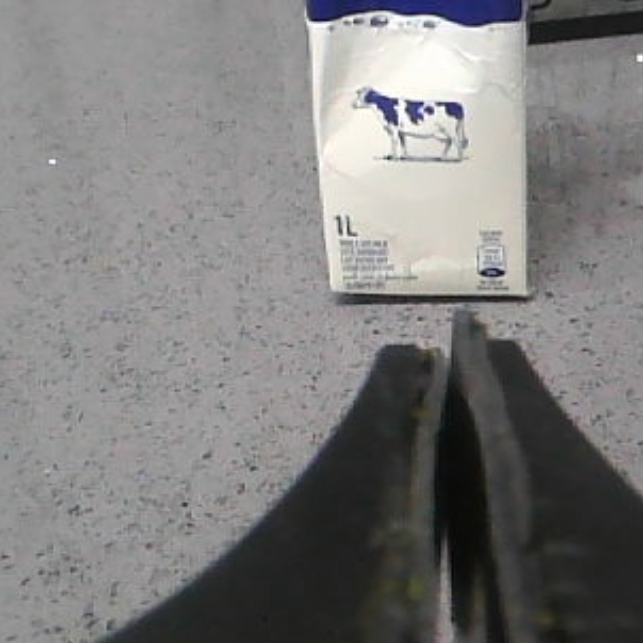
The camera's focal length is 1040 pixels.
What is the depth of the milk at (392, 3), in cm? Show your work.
Physical span ≈ 7.0 cm
Edge pixels: (307, 3), (524, 3)
Apparent span = 524 - 307 = 217 px
Depth = focal length * physical span / apparent span = 1040 * 7.0 / 217 = 33.5 cm
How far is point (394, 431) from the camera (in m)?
0.10
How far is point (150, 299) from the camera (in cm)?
41.2
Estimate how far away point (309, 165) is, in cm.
49.8
